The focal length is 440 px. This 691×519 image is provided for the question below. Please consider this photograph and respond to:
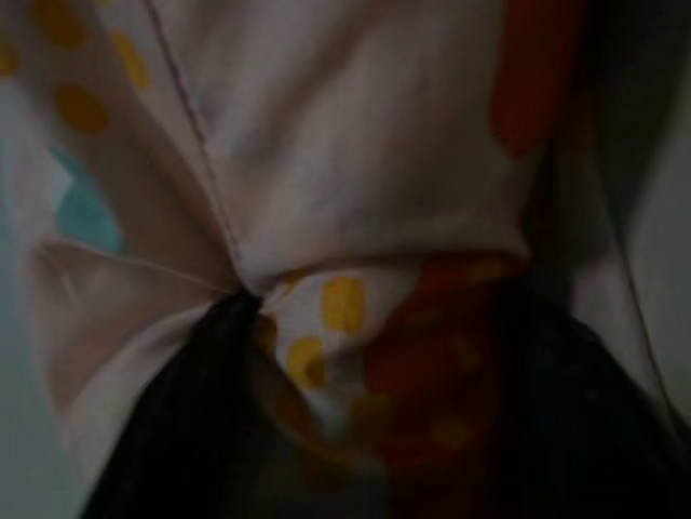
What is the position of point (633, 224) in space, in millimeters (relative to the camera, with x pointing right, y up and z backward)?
(53, 6, -81)

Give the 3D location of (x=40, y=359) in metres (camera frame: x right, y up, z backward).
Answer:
(-0.074, -0.024, -0.104)

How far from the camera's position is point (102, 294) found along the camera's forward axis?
0.099 m

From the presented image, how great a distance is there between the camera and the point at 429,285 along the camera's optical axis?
0.231 ft

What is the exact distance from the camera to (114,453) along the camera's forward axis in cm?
6.5

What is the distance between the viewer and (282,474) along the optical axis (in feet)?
0.270

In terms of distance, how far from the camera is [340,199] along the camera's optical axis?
6.3 cm

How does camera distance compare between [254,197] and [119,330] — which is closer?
[254,197]

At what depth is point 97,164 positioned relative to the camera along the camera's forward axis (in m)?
0.088

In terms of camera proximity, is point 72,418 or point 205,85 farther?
point 72,418

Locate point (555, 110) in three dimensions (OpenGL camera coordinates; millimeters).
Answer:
(33, 23, -69)

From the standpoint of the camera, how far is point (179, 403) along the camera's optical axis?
0.072 m

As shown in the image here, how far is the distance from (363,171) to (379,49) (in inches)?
0.63

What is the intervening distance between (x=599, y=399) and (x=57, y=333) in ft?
0.374

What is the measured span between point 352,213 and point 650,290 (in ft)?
0.200

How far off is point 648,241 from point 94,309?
0.117 meters

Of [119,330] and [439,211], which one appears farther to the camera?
[119,330]

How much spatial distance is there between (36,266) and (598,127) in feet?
0.400

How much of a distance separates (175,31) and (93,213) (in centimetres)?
4.7

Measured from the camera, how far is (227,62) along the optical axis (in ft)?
0.206

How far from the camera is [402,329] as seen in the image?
0.242ft
